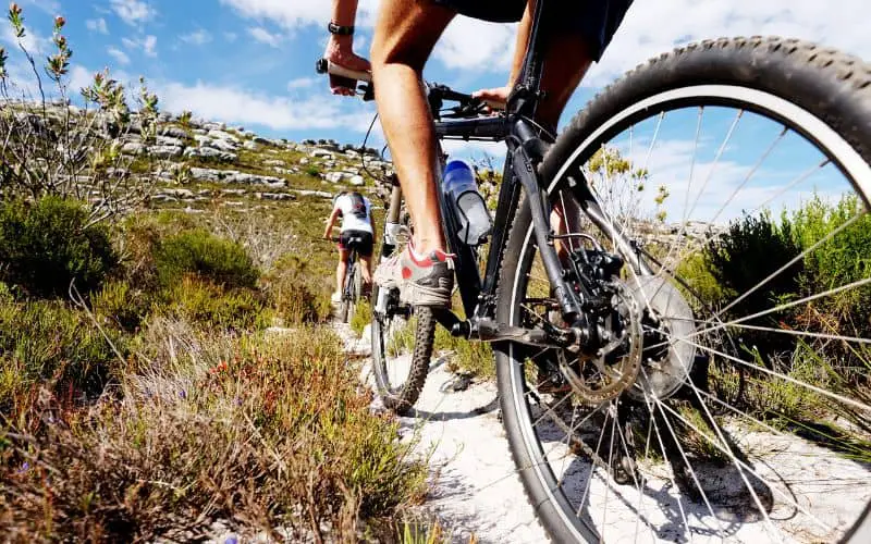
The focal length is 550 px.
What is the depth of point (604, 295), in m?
0.776
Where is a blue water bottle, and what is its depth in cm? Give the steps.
Position in the image: (466, 204)
Edges: (452, 160), (479, 244)
Size in pixels = sqrt((479 - 452)**2 + (244 - 160)**2) = 88 px
Real size ~ 17.9 cm
Depth = focal length * real size / size in pixels = 550 * 17.9 / 88 = 111.9 cm
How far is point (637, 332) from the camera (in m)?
0.719
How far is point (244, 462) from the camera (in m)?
0.765
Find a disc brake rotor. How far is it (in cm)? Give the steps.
Position in the image: (611, 356)
Edges: (584, 403), (637, 301)
Size in pixels = sqrt((637 - 584)**2 + (403 - 301)**2) = 115 px
Real size ~ 15.9 cm
Depth = focal length * real size / size in pixels = 550 * 15.9 / 115 = 76.0 cm
